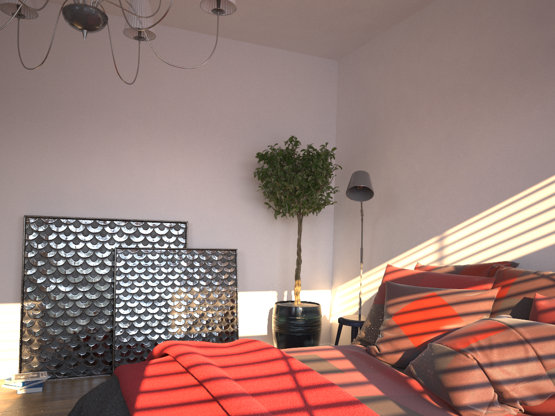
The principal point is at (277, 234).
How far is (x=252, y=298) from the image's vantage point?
446 cm

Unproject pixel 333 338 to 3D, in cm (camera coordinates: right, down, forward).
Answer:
(55, 103, 475)

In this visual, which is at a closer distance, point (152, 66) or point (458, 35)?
point (458, 35)

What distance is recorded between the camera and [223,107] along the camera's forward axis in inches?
170

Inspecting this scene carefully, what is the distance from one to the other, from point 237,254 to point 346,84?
1.98m

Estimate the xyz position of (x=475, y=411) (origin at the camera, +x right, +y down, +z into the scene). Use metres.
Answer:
(0.68, 0.61, 1.66)

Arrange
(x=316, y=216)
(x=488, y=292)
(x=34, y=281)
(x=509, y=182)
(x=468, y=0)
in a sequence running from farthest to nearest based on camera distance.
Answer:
(x=316, y=216)
(x=34, y=281)
(x=468, y=0)
(x=509, y=182)
(x=488, y=292)

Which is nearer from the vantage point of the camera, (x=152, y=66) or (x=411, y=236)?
(x=411, y=236)

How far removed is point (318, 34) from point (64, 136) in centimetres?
230

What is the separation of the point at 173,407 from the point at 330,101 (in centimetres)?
373

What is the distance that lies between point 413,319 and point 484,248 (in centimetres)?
95

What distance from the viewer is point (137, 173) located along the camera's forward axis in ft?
13.2

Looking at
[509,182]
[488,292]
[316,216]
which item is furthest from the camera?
[316,216]

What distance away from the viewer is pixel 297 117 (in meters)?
4.64

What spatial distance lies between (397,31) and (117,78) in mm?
2337

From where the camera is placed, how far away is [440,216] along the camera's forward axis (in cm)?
344

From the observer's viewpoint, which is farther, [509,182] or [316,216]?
[316,216]

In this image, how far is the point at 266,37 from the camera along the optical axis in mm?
4297

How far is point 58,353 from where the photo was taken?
3.66 metres

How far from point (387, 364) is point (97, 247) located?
2489 millimetres

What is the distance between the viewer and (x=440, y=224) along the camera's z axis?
3440 mm

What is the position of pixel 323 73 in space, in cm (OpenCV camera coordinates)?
(45, -159, 475)

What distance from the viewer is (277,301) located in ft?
14.2
